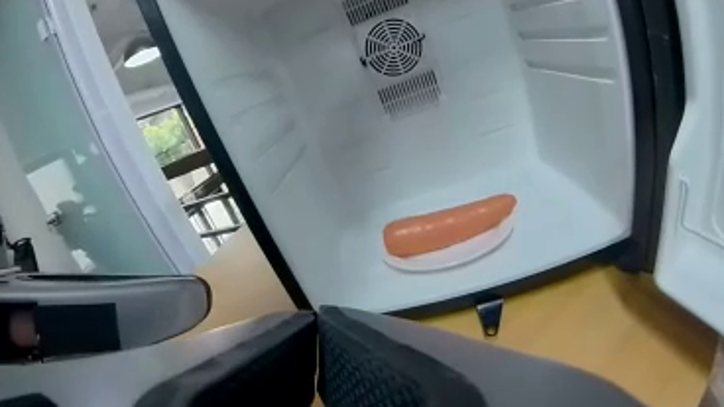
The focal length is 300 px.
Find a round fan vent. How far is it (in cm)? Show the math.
Position in the image: (390, 48)
Endpoints: (390, 76), (396, 19)
Size in the image = sqrt((396 - 390)^2 + (76 - 19)^2) = 57 px
Actual size ≈ 8.7 cm
Distance = focal length * actual size / size in the image = 300 * 8.7 / 57 = 45.8 cm
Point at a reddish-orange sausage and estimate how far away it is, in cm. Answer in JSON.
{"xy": [447, 236], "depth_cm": 37.1}
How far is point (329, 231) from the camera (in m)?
0.454
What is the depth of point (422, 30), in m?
0.415
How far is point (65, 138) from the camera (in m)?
1.162
